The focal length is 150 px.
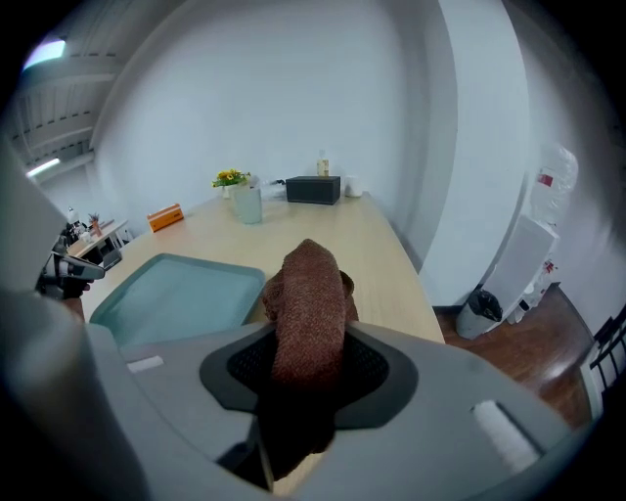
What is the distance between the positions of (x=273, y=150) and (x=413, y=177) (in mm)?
852

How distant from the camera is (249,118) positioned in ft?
2.27

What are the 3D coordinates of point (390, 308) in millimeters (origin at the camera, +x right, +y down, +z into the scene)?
(103, 81, 172)

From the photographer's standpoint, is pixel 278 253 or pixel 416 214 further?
pixel 416 214

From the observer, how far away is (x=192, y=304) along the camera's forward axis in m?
0.18

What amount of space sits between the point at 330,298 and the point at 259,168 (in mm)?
1004

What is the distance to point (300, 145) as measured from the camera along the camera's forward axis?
752 millimetres

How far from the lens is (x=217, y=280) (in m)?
0.23

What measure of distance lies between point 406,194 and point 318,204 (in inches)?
23.76

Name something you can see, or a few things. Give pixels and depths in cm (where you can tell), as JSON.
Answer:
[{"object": "cloth", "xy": [308, 298], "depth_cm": 8.4}, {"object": "tray", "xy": [176, 294]}]

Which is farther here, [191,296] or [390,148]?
[390,148]

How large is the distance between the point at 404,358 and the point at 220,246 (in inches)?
15.30

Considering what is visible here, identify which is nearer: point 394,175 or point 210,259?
point 210,259

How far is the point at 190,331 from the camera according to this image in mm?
147

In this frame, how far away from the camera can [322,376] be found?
64mm

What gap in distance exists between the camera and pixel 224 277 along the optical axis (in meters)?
0.23

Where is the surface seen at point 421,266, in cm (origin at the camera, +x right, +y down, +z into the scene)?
(61.7, 11.0, 72.0)

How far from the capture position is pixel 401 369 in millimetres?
44
